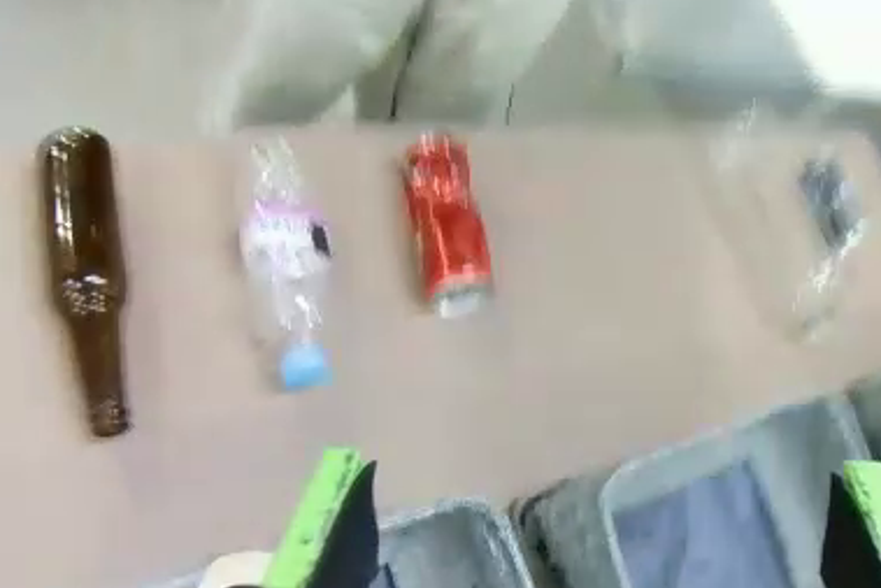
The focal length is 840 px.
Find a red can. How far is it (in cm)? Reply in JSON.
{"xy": [456, 268], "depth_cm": 60.6}
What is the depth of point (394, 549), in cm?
51.4
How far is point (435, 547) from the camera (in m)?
0.51
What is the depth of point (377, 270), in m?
0.62
